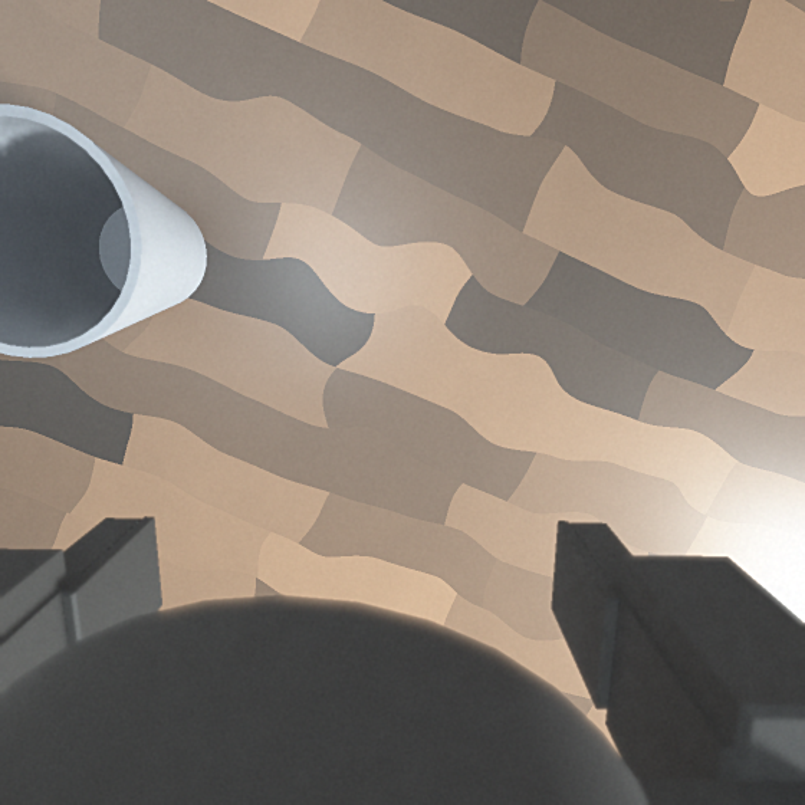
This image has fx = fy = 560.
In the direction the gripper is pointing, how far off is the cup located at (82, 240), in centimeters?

12.8

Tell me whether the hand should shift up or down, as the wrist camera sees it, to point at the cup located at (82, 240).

up

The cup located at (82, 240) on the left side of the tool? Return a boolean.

True

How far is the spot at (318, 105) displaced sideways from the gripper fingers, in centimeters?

2.6 to the left

